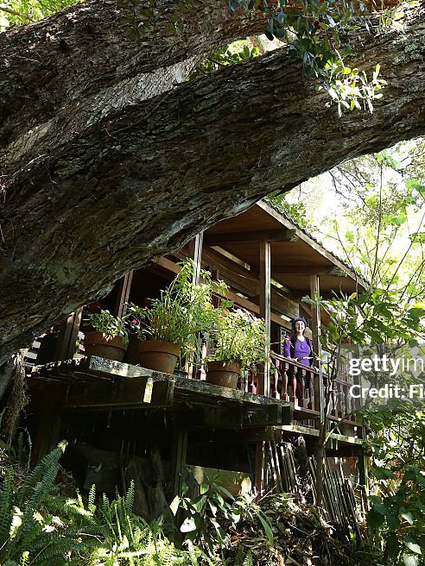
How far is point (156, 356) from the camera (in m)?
4.020
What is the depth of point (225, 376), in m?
4.652
